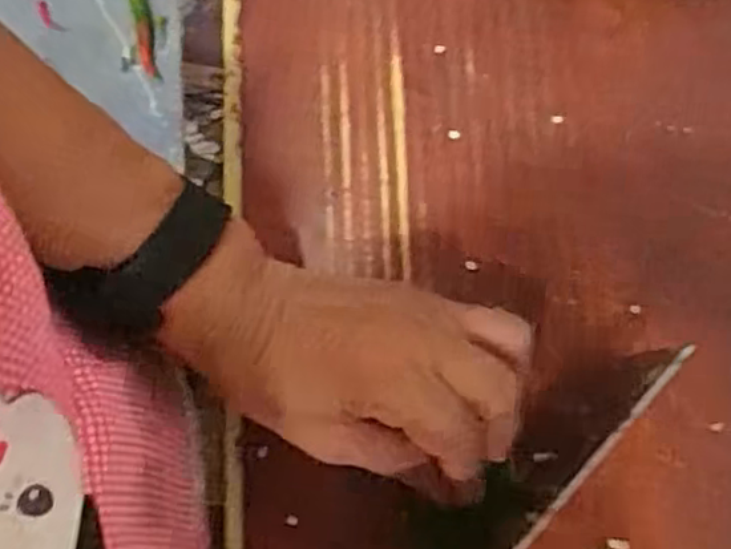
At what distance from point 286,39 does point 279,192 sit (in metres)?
0.075

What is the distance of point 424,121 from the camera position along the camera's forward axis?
38.5cm

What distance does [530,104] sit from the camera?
0.382 meters

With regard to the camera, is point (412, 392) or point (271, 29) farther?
point (271, 29)

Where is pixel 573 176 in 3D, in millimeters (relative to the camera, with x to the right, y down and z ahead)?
(94, -44, 374)

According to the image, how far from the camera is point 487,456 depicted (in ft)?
1.056

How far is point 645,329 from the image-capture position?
35.5 centimetres

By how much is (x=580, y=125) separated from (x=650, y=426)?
0.135 m

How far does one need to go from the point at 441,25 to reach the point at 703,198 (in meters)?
0.142

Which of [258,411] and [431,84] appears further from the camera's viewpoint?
[431,84]

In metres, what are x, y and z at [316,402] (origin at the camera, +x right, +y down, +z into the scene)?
(-0.017, 0.045, 0.309)

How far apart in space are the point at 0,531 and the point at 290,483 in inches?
7.07

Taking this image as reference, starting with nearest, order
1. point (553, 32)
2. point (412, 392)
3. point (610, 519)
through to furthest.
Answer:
point (412, 392) < point (610, 519) < point (553, 32)

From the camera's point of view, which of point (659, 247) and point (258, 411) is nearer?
point (258, 411)

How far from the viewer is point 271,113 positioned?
39.4cm

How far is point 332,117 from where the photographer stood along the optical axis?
0.389m

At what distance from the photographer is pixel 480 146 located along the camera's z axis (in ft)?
1.250

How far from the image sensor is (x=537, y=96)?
1.252 ft

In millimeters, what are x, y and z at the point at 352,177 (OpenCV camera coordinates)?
(-5, -44, 385)

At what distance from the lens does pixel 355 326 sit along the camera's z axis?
0.307 m

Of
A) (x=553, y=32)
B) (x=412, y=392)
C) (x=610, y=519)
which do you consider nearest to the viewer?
(x=412, y=392)

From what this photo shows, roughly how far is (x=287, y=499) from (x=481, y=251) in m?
0.133

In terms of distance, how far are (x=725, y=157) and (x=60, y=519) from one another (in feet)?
0.986
